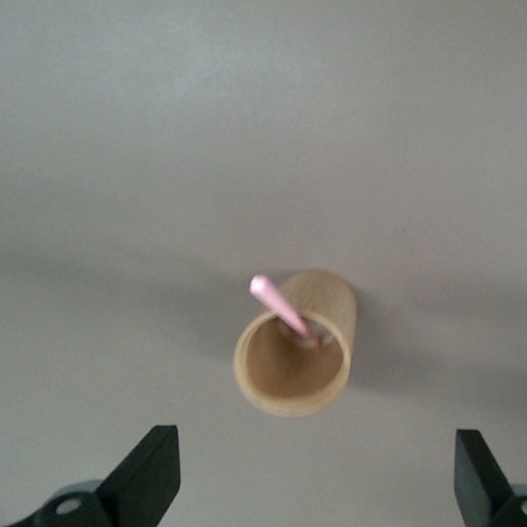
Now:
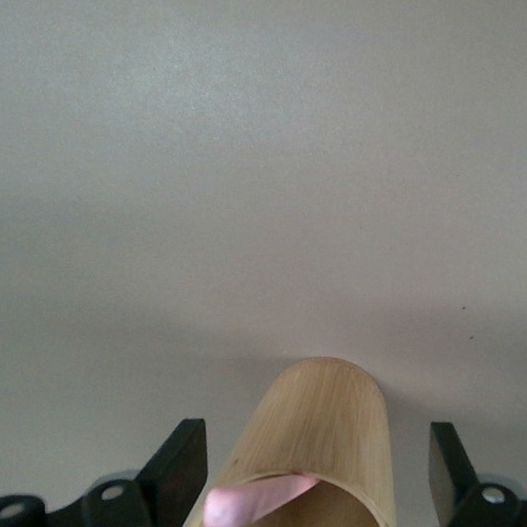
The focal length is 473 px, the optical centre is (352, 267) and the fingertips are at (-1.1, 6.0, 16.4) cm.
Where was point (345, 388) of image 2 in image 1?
[324, 282]
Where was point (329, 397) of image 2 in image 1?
[314, 284]
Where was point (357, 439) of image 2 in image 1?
[328, 303]
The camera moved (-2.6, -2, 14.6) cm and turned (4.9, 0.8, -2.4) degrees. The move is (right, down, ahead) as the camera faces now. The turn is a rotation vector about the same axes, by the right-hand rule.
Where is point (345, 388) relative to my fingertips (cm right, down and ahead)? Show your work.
In image 1: (324, 282)
Lens distortion: small
With the camera's turn undone = (324, 282) rotated by (-4.9, -0.8, 2.4) degrees = (316, 321)
Shift in y = 321 - 388 = -67 px
Pixels from centre = 321 - 267 = 54 px
Depth = (focal length × move down - pixels from centre × move ahead) / shift = (473 × (-2) - 54 × 14.6) / (-67) = (-946 - 788.4) / (-67) = -1734.4 / (-67) = 25.9 cm
Right of the camera = (x - centre x) × depth / focal length = (345 - 352) × 25.9 / 473 = -0.4 cm
Down from the camera = (y - centre y) × depth / focal length = (388 - 267) × 25.9 / 473 = 6.6 cm
From the fingertips = (right, down, depth) - fingertips = (-0.4, 6.6, 25.9) - (-1.1, 6.0, 16.4) = (0.7, 0.6, 9.5) cm
Would the fingertips close on that exact spot? no
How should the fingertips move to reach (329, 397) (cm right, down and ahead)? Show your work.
In image 1: (314, 284)
Lens distortion: small
With the camera's turn undone = (314, 284) rotated by (-4.9, -0.8, 2.4) degrees = (306, 323)
Shift in y = 323 - 397 = -74 px
Pixels from centre = 323 - 267 = 56 px
Depth = (focal length × move down - pixels from centre × move ahead) / shift = (473 × (-2) - 56 × 14.6) / (-74) = (-946 - 817.6) / (-74) = -1763.6 / (-74) = 23.8 cm
Right of the camera = (x - centre x) × depth / focal length = (329 - 352) × 23.8 / 473 = -1.2 cm
Down from the camera = (y - centre y) × depth / focal length = (397 - 267) × 23.8 / 473 = 6.5 cm
From the fingertips = (right, down, depth) - fingertips = (-1.2, 6.5, 23.8) - (-1.1, 6.0, 16.4) = (-0.1, 0.5, 7.4) cm
Would the fingertips close on that exact spot? no
